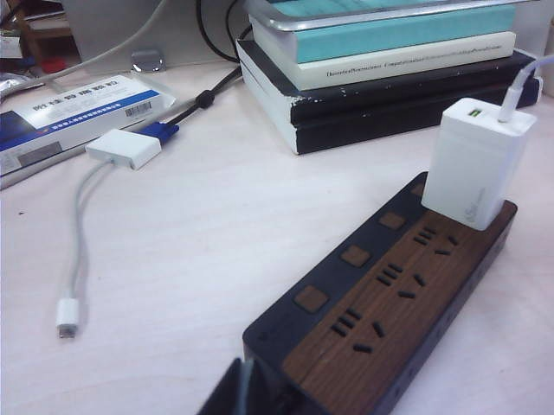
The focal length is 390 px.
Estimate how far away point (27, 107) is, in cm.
43.2
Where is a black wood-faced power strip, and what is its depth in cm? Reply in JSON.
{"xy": [389, 303], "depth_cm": 20.8}
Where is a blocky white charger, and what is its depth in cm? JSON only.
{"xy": [476, 164], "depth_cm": 22.8}
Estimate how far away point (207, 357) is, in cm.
22.3
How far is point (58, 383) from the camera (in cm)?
21.4
